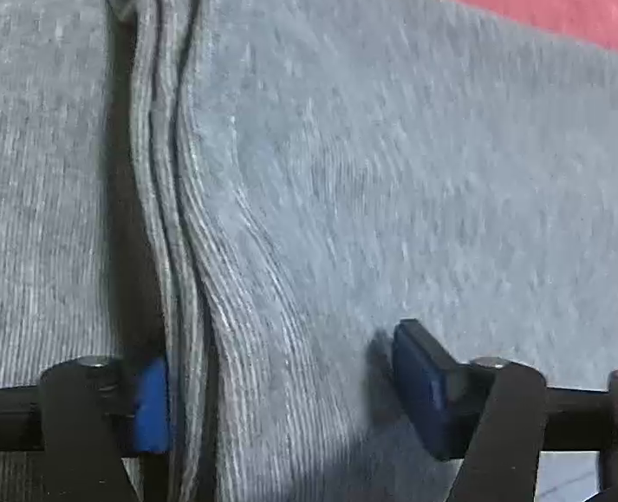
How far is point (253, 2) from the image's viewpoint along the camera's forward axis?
15.8 centimetres

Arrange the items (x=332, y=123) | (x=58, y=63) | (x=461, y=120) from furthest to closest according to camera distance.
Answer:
(x=461, y=120) > (x=332, y=123) > (x=58, y=63)

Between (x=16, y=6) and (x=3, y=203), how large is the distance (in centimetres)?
5.2

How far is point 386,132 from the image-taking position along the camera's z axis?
0.589 feet

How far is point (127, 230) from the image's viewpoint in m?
0.134

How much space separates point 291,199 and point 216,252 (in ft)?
0.099

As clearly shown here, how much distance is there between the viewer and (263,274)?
0.129 meters

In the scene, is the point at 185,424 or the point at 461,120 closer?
the point at 185,424

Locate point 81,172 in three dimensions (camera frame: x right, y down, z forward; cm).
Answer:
(-4.9, -1.6, 13.3)

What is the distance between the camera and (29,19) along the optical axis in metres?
0.138

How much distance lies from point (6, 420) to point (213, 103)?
8.1 cm

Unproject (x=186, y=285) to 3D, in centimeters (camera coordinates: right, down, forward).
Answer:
(-2.3, 0.7, 12.2)

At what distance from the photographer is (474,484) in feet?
0.242

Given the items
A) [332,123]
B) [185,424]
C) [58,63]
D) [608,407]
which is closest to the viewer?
[608,407]

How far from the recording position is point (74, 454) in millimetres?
78

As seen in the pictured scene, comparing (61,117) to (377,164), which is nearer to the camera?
(61,117)

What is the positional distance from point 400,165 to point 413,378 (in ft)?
0.230

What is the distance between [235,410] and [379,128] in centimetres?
9.5

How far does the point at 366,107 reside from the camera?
0.178 meters

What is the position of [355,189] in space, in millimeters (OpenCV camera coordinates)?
(12, -15, 164)

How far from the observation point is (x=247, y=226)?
13.2cm

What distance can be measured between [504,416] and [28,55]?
4.85 inches

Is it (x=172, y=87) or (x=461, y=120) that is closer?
(x=172, y=87)
